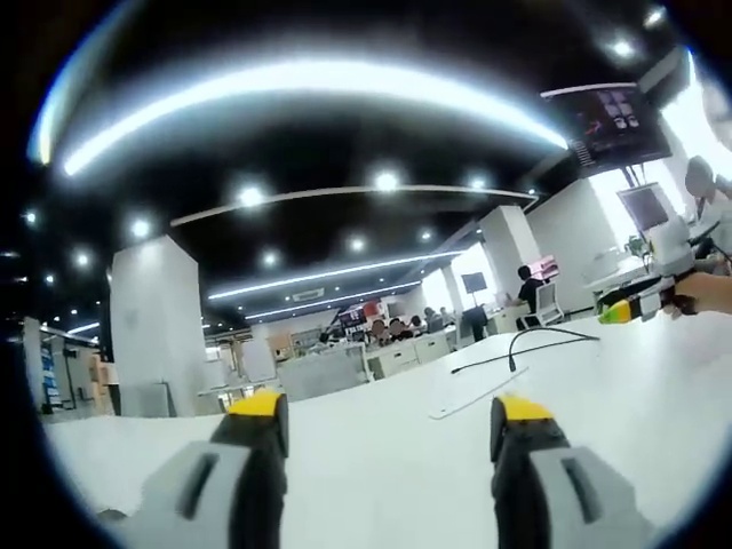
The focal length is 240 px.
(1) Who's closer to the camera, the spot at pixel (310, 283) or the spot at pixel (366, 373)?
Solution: The spot at pixel (366, 373).
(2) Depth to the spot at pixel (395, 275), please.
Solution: Roughly 6.14 m from the viewpoint.
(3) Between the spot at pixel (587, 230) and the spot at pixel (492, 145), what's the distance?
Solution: Looks like 2.81 m.
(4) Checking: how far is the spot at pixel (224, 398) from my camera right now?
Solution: The depth is 2.46 m.
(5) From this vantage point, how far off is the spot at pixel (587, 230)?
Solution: It's 3.52 m away.
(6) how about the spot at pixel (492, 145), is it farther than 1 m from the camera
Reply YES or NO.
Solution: YES.
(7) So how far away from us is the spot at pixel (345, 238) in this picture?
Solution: Its depth is about 4.62 m.
